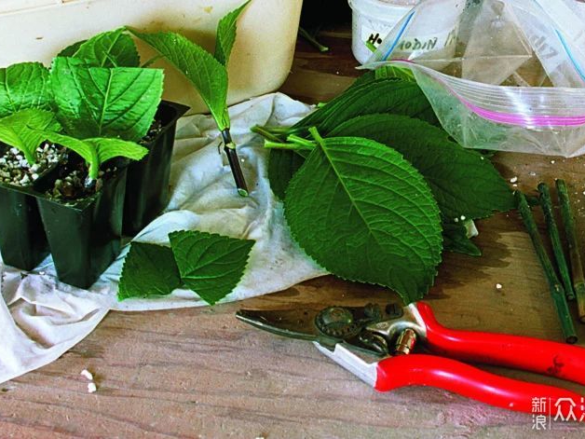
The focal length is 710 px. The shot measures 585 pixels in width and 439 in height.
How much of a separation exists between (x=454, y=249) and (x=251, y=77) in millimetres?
253

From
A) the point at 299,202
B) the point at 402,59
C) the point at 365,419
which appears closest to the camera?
the point at 365,419

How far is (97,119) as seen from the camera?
48cm

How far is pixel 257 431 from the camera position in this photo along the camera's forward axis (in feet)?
1.45

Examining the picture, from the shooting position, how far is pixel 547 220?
0.57m

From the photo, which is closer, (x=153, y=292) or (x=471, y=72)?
(x=153, y=292)

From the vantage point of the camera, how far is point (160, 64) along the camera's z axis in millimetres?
605

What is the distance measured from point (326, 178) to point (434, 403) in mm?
182

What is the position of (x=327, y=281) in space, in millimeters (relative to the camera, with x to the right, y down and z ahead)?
(26, 47, 530)

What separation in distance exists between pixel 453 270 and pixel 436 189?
64 millimetres

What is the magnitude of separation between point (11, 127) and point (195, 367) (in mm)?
196

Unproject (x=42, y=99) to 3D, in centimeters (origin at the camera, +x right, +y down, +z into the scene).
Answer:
(-17, -8, 49)

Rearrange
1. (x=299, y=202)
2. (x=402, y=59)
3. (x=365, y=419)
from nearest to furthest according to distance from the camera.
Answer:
(x=365, y=419), (x=299, y=202), (x=402, y=59)

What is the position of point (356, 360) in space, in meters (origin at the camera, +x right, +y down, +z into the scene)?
(0.04, 0.09, 0.45)

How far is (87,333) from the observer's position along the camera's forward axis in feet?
1.59

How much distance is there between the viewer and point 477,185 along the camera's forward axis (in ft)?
1.81

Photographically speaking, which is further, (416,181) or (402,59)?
(402,59)

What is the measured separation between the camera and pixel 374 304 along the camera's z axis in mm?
484

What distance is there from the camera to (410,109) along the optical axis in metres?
0.59

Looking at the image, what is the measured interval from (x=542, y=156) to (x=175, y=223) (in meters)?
0.34

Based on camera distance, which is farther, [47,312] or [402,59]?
[402,59]

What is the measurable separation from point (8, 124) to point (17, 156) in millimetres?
38

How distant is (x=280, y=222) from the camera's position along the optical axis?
566 millimetres
